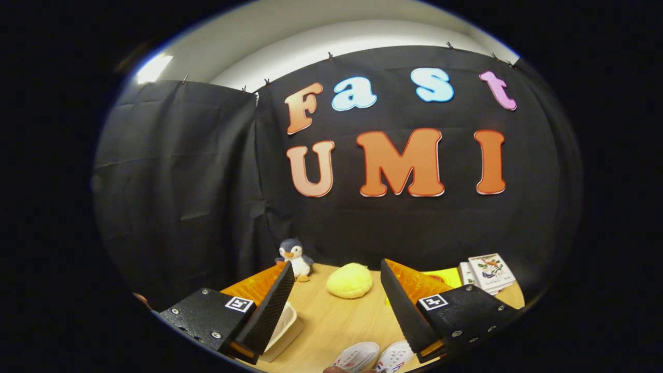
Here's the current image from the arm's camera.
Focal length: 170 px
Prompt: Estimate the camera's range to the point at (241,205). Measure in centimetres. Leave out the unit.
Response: 95.5

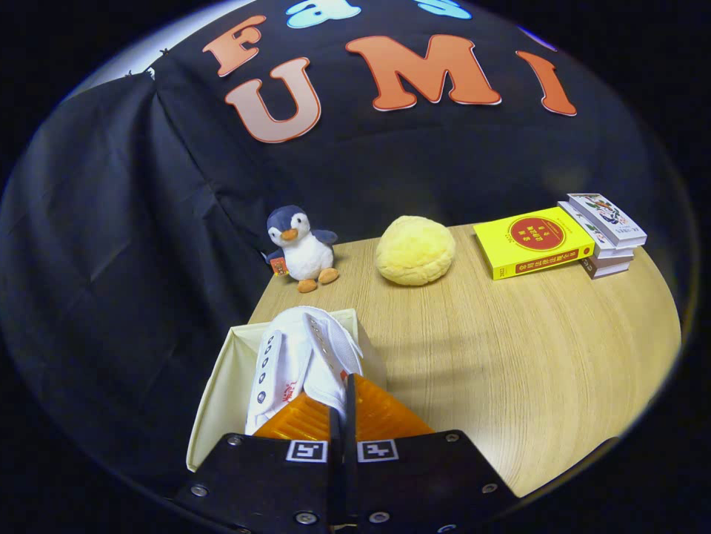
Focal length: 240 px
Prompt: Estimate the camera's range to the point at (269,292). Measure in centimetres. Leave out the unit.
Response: 60.7

